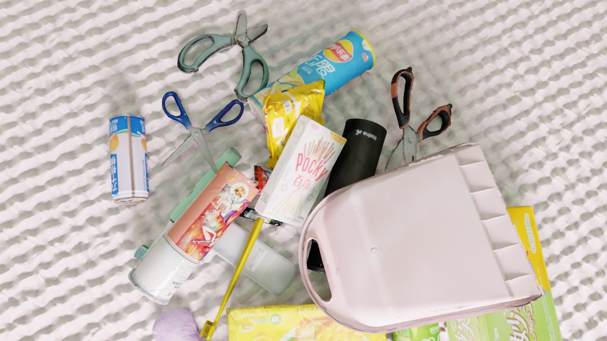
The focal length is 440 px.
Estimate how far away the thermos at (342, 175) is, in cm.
67.8
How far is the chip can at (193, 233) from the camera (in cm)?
63.6
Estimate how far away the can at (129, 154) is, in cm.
67.0
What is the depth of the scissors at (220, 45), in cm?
73.3
